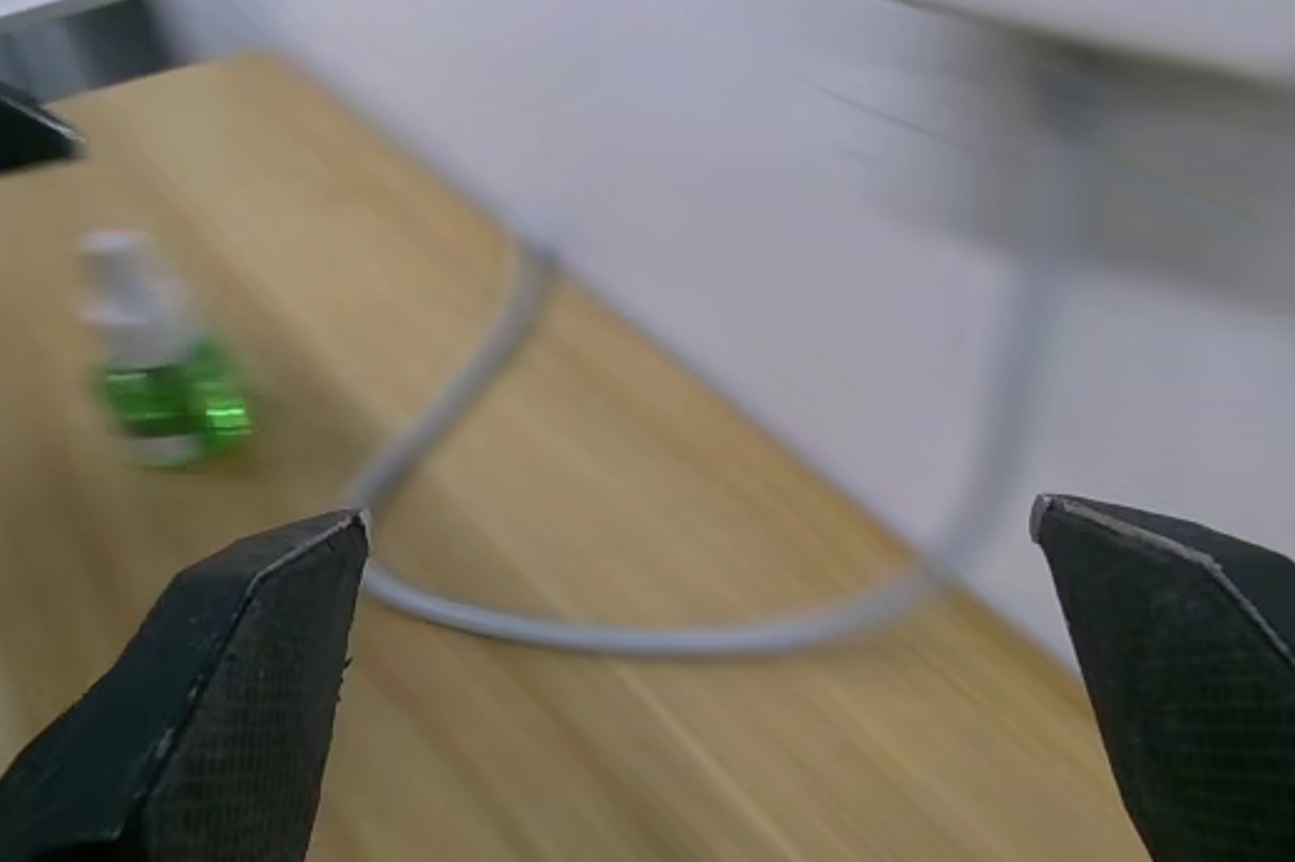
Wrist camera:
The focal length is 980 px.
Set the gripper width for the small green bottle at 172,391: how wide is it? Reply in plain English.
Best guess: 3.4 centimetres.

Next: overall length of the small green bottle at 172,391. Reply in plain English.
Maybe 7.9 centimetres.

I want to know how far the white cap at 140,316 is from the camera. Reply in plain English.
Looks like 31.5 centimetres.

